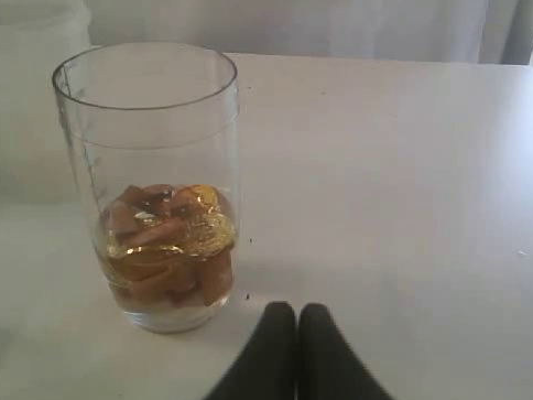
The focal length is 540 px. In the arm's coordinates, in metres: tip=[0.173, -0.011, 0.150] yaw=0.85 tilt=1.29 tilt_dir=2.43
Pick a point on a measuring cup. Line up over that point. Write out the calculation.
Measuring cup: pixel (156, 187)
Spot straight below the gripper: below the picture
Offset right in the picture ≈ -0.066 m
Offset up in the picture ≈ 0.143 m
Picture right, in the arm's axes = (cos(yaw), sin(yaw)) = (cos(0.85), sin(0.85)) = (0.660, 0.751)
Picture up, in the arm's axes = (-sin(yaw), cos(yaw)) = (-0.751, 0.660)
Move = offset right * picture right + offset up * picture up = -0.066 * (0.660, 0.751) + 0.143 * (-0.751, 0.660) = (-0.151, 0.045) m
Target = tip + move = (0.173, -0.011) + (-0.151, 0.045) = (0.022, 0.034) m
Distance to move = sqrt((-0.151)^2 + 0.045^2) = 0.158 m
Lined up before moving (within 0.02 m)? 0.158 >= 0.02, so no
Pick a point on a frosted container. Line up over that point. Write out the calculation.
Frosted container: pixel (11, 39)
Spot straight below the gripper: below the picture
Offset right in the picture ≈ -0.183 m
Offset up in the picture ≈ 0.280 m
Picture right, in the arm's axes = (cos(yaw), sin(yaw)) = (cos(0.85), sin(0.85)) = (0.660, 0.751)
Picture up, in the arm's axes = (-sin(yaw), cos(yaw)) = (-0.751, 0.660)
Move = offset right * picture right + offset up * picture up = -0.183 * (0.660, 0.751) + 0.280 * (-0.751, 0.660) = (-0.331, 0.047) m
Target = tip + move = (0.173, -0.011) + (-0.331, 0.047) = (-0.158, 0.036) m
Distance to move = sqrt((-0.331)^2 + 0.047^2) = 0.334 m
Lined up before moving (within 0.02 m)? 0.334 >= 0.02, so no
